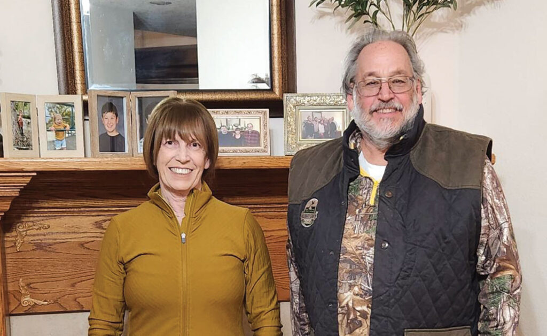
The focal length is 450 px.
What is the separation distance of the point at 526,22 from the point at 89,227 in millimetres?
1706

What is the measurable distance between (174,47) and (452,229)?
1160 millimetres

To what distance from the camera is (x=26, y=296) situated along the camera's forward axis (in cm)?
166

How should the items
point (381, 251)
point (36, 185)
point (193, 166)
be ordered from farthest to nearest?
point (36, 185) → point (193, 166) → point (381, 251)

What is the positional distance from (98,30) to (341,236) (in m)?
1.16

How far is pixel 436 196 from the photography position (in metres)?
1.08

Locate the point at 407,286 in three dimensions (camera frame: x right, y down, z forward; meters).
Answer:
(0.32, 0.28, 1.05)

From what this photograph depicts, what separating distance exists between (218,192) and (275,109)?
38cm

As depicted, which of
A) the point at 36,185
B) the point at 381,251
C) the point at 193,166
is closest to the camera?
the point at 381,251

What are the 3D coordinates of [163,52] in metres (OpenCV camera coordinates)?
(-0.41, -0.43, 1.65)

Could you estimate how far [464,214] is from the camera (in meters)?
1.05

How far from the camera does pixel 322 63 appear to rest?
1.74 m

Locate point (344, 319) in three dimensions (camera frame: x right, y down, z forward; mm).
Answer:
(178, 379, 1118)

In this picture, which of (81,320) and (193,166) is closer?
(193,166)

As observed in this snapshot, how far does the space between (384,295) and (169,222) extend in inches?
25.0

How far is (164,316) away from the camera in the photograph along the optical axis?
1.26m

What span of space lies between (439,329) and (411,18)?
123cm

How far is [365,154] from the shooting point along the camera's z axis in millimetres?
1204

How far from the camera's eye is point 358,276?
110cm

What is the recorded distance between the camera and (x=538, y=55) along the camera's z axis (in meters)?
1.44

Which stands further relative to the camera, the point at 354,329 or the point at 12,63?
the point at 12,63

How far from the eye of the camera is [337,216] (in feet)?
3.74
